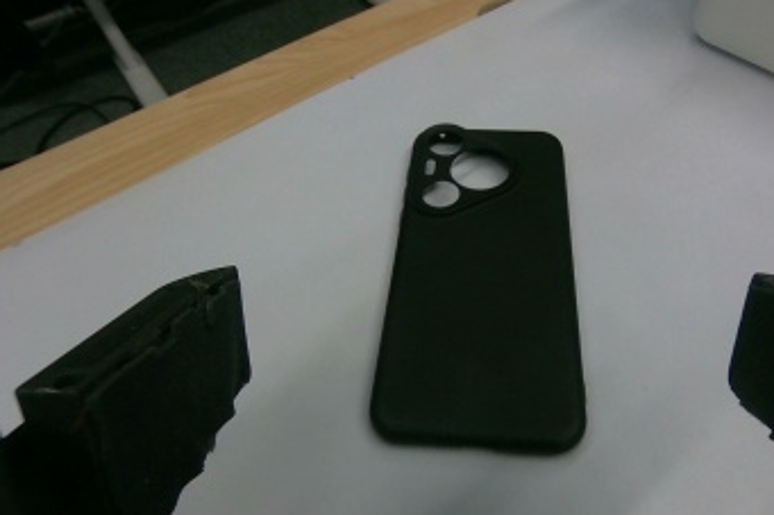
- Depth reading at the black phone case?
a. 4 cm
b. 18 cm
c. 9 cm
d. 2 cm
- b
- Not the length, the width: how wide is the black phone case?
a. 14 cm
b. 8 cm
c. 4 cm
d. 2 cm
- b
